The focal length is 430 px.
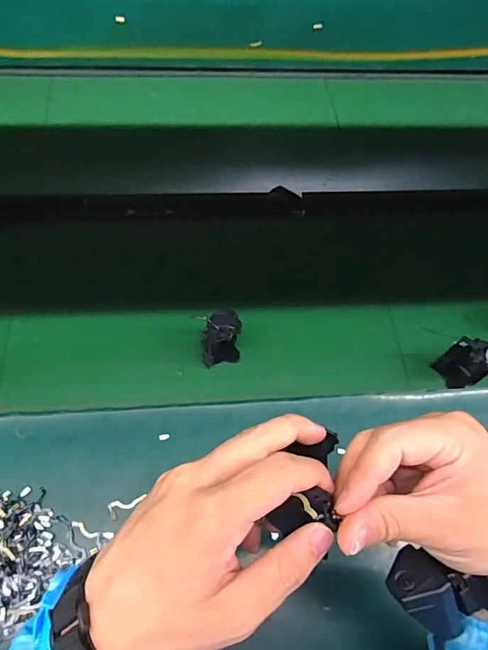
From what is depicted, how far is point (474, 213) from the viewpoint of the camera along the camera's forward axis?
2.712ft

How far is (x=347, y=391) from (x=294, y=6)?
81.5 cm

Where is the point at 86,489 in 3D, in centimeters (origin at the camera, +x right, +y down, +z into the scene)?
(-16.8, 17.7, 44.4)

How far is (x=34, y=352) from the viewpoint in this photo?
0.526 metres

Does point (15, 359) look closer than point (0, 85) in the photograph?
Yes

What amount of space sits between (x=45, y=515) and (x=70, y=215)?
0.416 m

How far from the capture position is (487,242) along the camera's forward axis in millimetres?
832

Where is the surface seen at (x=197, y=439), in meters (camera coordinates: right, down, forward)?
(-0.052, 0.130, 0.479)

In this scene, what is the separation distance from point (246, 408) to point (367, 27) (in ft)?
2.835

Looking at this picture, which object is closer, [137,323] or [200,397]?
[200,397]

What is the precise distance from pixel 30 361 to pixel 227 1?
799 millimetres

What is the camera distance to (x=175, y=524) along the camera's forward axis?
20.2cm

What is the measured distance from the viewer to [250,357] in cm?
55.3

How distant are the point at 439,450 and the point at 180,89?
75.8 centimetres

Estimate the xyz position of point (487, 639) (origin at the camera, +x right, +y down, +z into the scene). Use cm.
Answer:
(15.5, 20.0, 26.6)

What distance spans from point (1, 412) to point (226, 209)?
1.409 ft

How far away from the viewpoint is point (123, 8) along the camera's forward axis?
0.899 m

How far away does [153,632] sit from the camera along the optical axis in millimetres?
191

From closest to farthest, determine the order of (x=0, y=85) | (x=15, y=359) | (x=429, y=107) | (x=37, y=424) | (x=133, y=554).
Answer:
(x=133, y=554), (x=37, y=424), (x=15, y=359), (x=0, y=85), (x=429, y=107)

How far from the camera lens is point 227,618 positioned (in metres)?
0.190

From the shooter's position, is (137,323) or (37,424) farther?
(137,323)

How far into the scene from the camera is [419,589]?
9.72 inches

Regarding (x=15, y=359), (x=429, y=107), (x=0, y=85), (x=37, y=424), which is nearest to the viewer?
(x=37, y=424)
